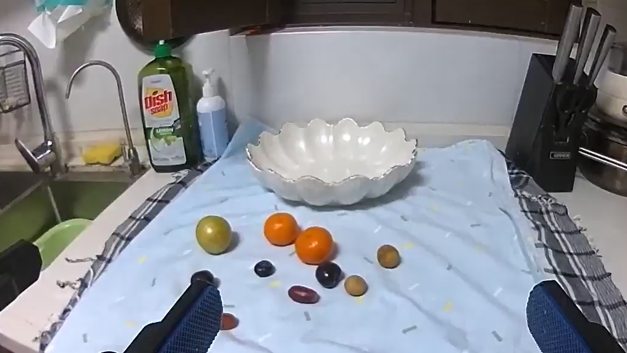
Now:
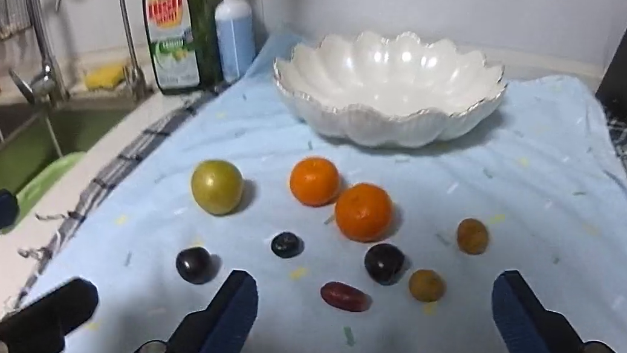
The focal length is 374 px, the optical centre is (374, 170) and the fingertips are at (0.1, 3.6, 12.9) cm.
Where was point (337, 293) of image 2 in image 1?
[299, 291]
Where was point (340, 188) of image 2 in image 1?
[298, 232]
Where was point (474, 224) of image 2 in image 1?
[388, 248]
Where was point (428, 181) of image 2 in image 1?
[360, 226]
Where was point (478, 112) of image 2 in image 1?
[394, 175]
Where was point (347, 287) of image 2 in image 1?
[305, 288]
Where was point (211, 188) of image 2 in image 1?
[211, 234]
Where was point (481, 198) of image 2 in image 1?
[398, 234]
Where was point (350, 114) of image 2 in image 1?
[303, 182]
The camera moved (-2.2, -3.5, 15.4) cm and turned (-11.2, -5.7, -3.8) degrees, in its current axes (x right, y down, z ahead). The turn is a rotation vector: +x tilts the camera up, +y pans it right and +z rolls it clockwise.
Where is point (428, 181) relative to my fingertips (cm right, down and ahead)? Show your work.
Same point in image 1: (360, 226)
Lens distortion: small
Without the rotation = (360, 226) rotated by (11.2, 5.7, 3.8) degrees = (396, 153)
Shift in x = 396 - 428 = -32 px
Pixels from centre = 396 - 374 = 22 px
Depth = (focal length * move right - pixels from centre * move ahead) / shift = (374 * (-2.2) - 22 * 15.4) / (-32) = (-822.8 - 338.8) / (-32) = -1161.6 / (-32) = 36.3 cm
Right of the camera = (x - centre x) * depth / focal length = (428 - 374) * 36.3 / 374 = 5.2 cm
Down from the camera = (y - centre y) * depth / focal length = (181 - 170) * 36.3 / 374 = 1.1 cm
From the fingertips = (right, down, depth) - fingertips = (5.2, 1.1, 36.3) - (0.1, 3.6, 12.9) = (5.1, -2.5, 23.4) cm
Is that point where the fingertips would close? no
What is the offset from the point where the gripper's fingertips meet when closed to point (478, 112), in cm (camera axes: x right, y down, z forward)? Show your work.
Same point in image 1: (394, 175)
Lens distortion: too large to triangulate
Depth by eye: about 36.0 cm
Right of the camera: about 10.4 cm
Down from the camera: about -5.8 cm
From the fingertips = (right, down, depth) - fingertips = (10.4, -5.8, 36.0) - (0.1, 3.6, 12.9) = (10.3, -9.4, 23.1) cm
Is that point where the fingertips would close? no
